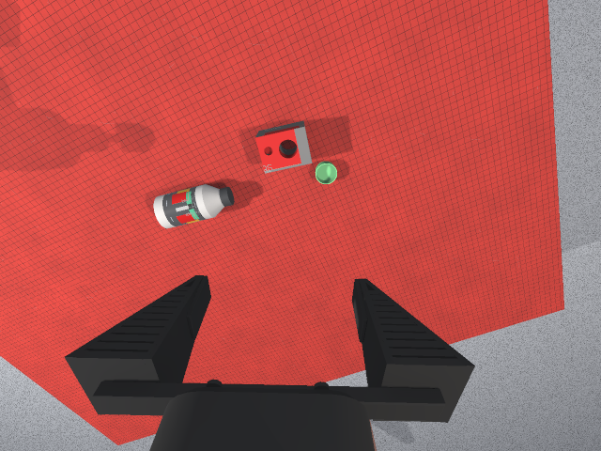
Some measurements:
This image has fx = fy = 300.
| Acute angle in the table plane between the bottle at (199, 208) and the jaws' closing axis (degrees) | 15 deg |
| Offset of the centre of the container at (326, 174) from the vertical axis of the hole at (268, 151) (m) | 0.10 meters |
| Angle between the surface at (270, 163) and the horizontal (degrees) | 0 deg |
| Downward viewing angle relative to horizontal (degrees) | 63 deg |
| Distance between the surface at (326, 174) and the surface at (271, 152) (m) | 0.11 meters |
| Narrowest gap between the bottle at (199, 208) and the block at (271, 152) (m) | 0.07 meters |
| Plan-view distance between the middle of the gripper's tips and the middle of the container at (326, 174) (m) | 0.08 meters |
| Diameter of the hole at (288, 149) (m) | 0.03 meters |
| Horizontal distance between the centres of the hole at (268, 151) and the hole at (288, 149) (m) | 0.03 meters |
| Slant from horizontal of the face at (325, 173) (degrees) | 0 deg |
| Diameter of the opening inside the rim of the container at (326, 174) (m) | 0.03 meters |
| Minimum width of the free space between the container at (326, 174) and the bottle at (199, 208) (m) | 0.14 meters |
